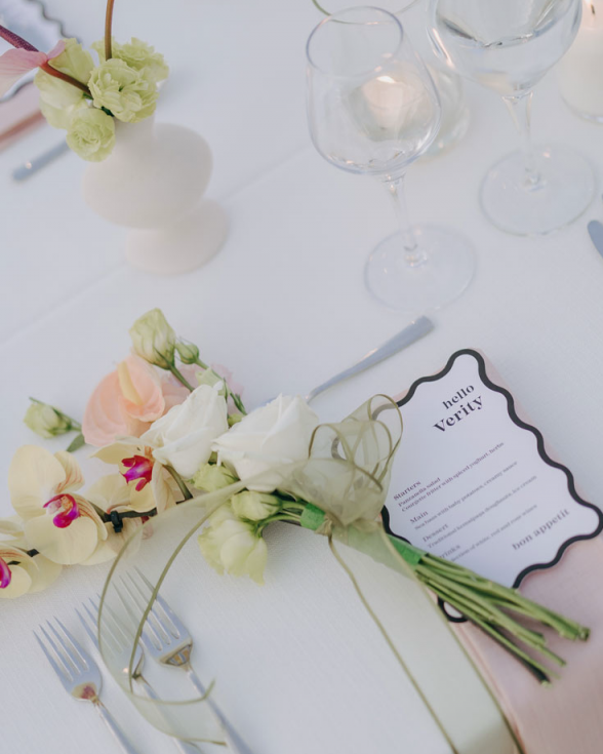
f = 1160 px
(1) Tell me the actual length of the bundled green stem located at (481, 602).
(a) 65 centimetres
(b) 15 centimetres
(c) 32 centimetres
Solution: b
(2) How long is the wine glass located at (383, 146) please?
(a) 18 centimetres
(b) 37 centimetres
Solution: a
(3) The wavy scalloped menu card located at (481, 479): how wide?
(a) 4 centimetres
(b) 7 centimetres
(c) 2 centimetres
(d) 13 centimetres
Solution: d
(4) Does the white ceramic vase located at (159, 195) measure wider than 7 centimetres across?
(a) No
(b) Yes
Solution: b
